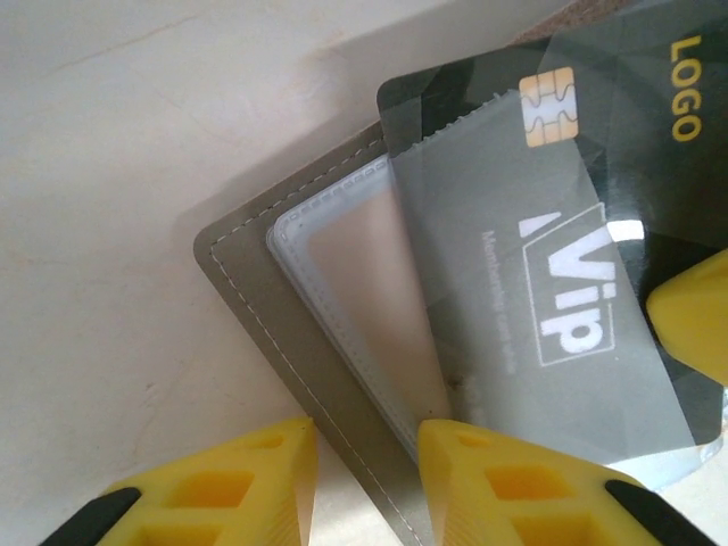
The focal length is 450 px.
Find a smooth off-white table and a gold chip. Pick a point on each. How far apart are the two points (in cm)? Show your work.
Smooth off-white table: pixel (115, 171), depth ~ 8.3 cm
Gold chip: pixel (546, 105), depth ~ 7.0 cm
Gap across the image ~ 7.6 cm
Depth gap = 8.3 - 7.0 = 1.3 cm
Total distance = sqrt(gap across the image**2 + depth gap**2) = sqrt(7.6**2 + 1.3**2) = 7.7 cm
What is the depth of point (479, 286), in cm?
8.1
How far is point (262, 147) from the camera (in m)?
0.087
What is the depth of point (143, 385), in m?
0.090
